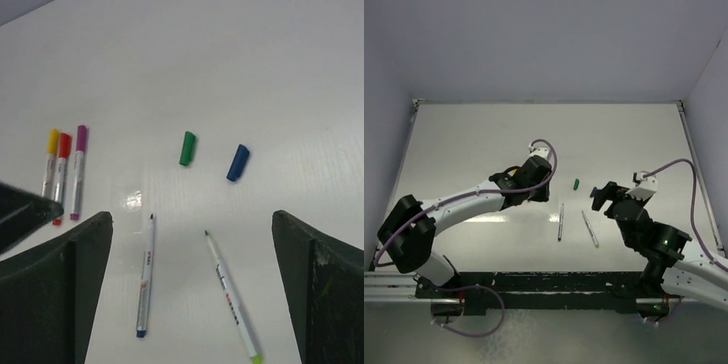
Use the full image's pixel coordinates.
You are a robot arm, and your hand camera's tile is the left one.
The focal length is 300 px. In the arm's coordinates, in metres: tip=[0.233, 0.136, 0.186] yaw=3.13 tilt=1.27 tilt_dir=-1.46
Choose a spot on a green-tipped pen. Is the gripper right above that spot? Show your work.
Green-tipped pen: pixel (231, 300)
Going straight down, the gripper lands at: (256, 257)
Error right in the image ≈ -0.026 m
Error up in the image ≈ -0.041 m
Image right, in the arm's axes = (cos(yaw), sin(yaw)) = (cos(3.13), sin(3.13)) = (-1.000, 0.012)
Image up, in the arm's axes = (-sin(yaw), cos(yaw)) = (-0.012, -1.000)
Move = error right × image right + error up × image up = -0.026 × (-1.000, 0.012) + (-0.041) × (-0.012, -1.000) = (0.026, 0.041) m
Target = tip + move = (0.233, 0.136) + (0.026, 0.041) = (0.259, 0.177) m
Length of the move = √(0.026² + 0.041²) = 0.049 m
Lined up (within 0.02 m)? 0.049 ≥ 0.02, so no
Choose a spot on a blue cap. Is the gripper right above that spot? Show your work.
Blue cap: pixel (238, 162)
Going straight down, the gripper lands at: (256, 257)
Error right in the image ≈ -0.010 m
Error up in the image ≈ 0.102 m
Image right, in the arm's axes = (cos(yaw), sin(yaw)) = (cos(3.13), sin(3.13)) = (-1.000, 0.012)
Image up, in the arm's axes = (-sin(yaw), cos(yaw)) = (-0.012, -1.000)
Move = error right × image right + error up × image up = -0.010 × (-1.000, 0.012) + 0.102 × (-0.012, -1.000) = (0.009, -0.102) m
Target = tip + move = (0.233, 0.136) + (0.009, -0.102) = (0.242, 0.034) m
Length of the move = √(0.009² + (-0.102)²) = 0.102 m
Lined up (within 0.02 m)? 0.102 ≥ 0.02, so no
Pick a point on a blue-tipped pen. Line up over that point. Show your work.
Blue-tipped pen: pixel (146, 279)
Going straight down, the gripper lands at: (256, 257)
Error right in the image ≈ -0.124 m
Error up in the image ≈ -0.019 m
Image right, in the arm's axes = (cos(yaw), sin(yaw)) = (cos(3.13), sin(3.13)) = (-1.000, 0.012)
Image up, in the arm's axes = (-sin(yaw), cos(yaw)) = (-0.012, -1.000)
Move = error right × image right + error up × image up = -0.124 × (-1.000, 0.012) + (-0.019) × (-0.012, -1.000) = (0.124, 0.018) m
Target = tip + move = (0.233, 0.136) + (0.124, 0.018) = (0.357, 0.154) m
Length of the move = √(0.124² + 0.018²) = 0.125 m
Lined up before the move (within 0.02 m)? 0.125 ≥ 0.02, so no
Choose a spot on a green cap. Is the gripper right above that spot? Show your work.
Green cap: pixel (187, 147)
Going straight down, the gripper lands at: (256, 257)
Error right in the image ≈ -0.071 m
Error up in the image ≈ 0.130 m
Image right, in the arm's axes = (cos(yaw), sin(yaw)) = (cos(3.13), sin(3.13)) = (-1.000, 0.012)
Image up, in the arm's axes = (-sin(yaw), cos(yaw)) = (-0.012, -1.000)
Move = error right × image right + error up × image up = -0.071 × (-1.000, 0.012) + 0.130 × (-0.012, -1.000) = (0.069, -0.131) m
Target = tip + move = (0.233, 0.136) + (0.069, -0.131) = (0.302, 0.005) m
Length of the move = √(0.069² + (-0.131)²) = 0.148 m
Lined up (within 0.02 m)? 0.148 ≥ 0.02, so no
